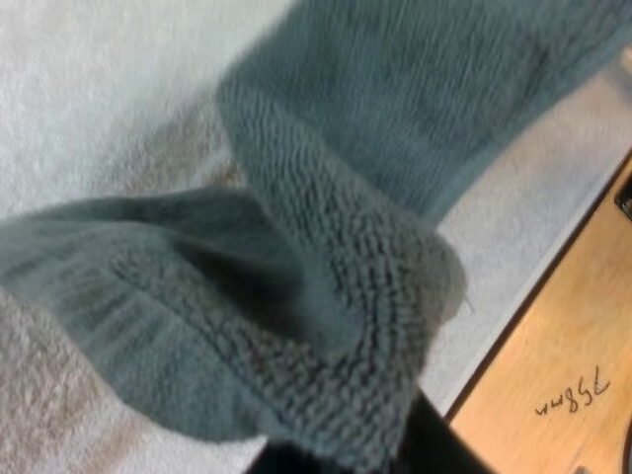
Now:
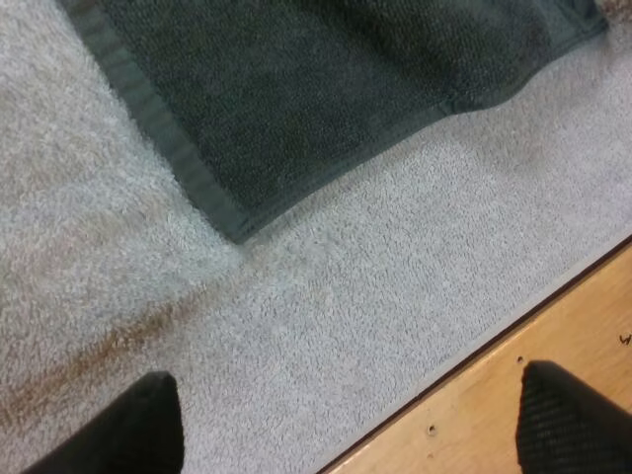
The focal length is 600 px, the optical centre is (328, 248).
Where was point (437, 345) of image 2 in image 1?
out of view
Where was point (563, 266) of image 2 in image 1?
[455, 382]
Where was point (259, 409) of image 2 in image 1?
out of view
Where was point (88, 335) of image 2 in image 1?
out of view
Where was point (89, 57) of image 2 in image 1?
out of view
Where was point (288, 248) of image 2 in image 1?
out of view
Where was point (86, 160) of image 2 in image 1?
out of view
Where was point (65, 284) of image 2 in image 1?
out of view
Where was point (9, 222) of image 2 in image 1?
out of view
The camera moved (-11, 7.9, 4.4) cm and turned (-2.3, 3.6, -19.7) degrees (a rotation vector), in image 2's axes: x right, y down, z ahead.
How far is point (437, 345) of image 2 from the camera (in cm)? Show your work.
In image 1: out of view, so can't triangulate
Estimated depth ≈ 31.6 cm
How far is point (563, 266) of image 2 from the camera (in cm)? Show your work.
In image 1: (455, 382)
Lens distortion: small
Without the rotation = (455, 382) rotated by (2.3, -3.6, 19.7) degrees = (368, 384)
Shift in x = 368 − 563 = -195 px
Pixels from centre = 368 − 328 = 40 px
Depth = (focal length × move right − pixels from centre × move ahead) / shift = (600 × (-11) − 40 × 4.4) / (-195) = (-6600 − 176) / (-195) = -6776 / (-195) = 34.7 cm
